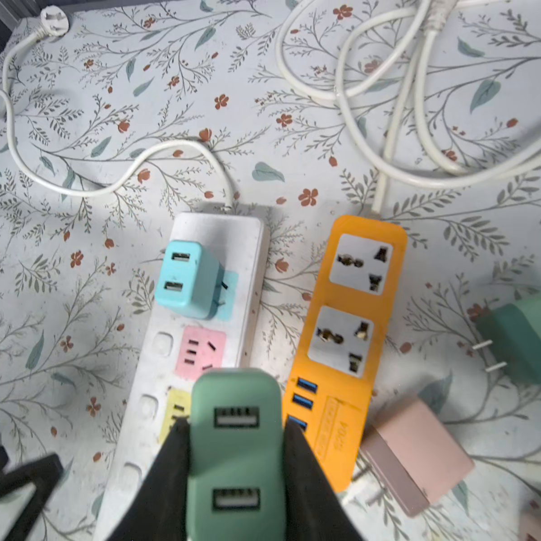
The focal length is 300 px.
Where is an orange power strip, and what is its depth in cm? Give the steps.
Position in the image: (330, 386)
Edges: (299, 342), (378, 361)
Apparent size = sqrt((378 - 299)^2 + (361 - 342)^2) = 81 px
Physical size ≈ 4.9 cm
Depth = focal length * physical size / apparent size = 300 * 4.9 / 81 = 18.1 cm
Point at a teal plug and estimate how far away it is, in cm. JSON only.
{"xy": [191, 271], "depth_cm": 18.5}
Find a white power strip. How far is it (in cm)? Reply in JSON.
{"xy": [233, 237], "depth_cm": 23.5}
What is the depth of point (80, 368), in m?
0.274
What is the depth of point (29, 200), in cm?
35.6
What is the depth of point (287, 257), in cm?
25.1
